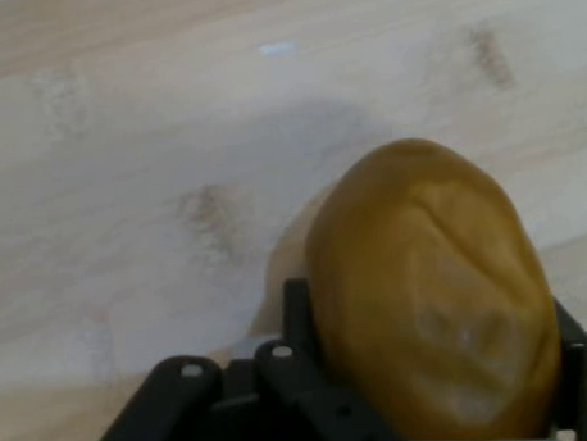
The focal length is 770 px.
Looking at this photo, what's the depth of the spot at (114,199) in millimetres? Leave out the unit.
Answer: 219
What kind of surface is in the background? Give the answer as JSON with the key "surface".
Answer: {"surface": "a pale, light-coloured surface that looks like wood"}
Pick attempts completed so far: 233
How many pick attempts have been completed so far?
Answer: So far, 233 pick attempts have been completed.
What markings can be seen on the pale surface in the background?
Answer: The pale surface has a few brownish, smudged patches and faint streaks like wood grain.
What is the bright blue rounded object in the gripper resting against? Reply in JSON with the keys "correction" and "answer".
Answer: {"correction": "The rounded object is not bright blue; it is a brownish yellow.", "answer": "It is between the black gripper fingers."}
